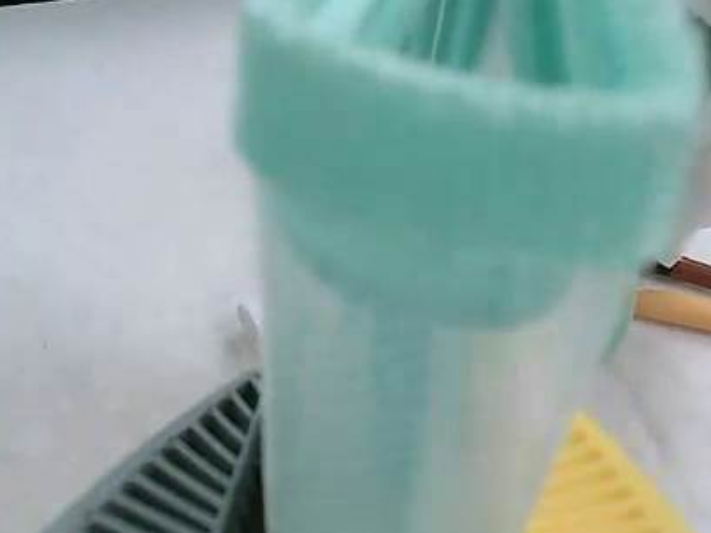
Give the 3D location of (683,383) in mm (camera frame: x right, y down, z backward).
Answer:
(120, 42, -296)

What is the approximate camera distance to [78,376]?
0.28 meters

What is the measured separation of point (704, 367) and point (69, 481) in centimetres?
22.8

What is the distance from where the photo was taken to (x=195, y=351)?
0.29 meters

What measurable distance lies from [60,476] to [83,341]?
0.176 ft

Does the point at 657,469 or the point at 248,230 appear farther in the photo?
the point at 248,230

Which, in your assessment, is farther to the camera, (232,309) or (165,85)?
(165,85)

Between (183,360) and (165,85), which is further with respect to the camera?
(165,85)

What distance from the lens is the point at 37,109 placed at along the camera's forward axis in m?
0.38

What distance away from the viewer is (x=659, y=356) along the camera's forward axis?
30.3cm

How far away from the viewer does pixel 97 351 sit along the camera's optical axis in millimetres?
293

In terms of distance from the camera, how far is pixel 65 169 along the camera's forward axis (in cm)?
35.7

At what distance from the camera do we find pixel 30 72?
15.85 inches

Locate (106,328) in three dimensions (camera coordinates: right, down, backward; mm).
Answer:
(-94, 23, -299)

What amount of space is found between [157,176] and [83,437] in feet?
0.43

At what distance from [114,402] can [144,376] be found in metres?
0.01

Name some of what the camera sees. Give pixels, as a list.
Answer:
- pouch (453, 153)

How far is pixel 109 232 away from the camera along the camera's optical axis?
33.3 cm
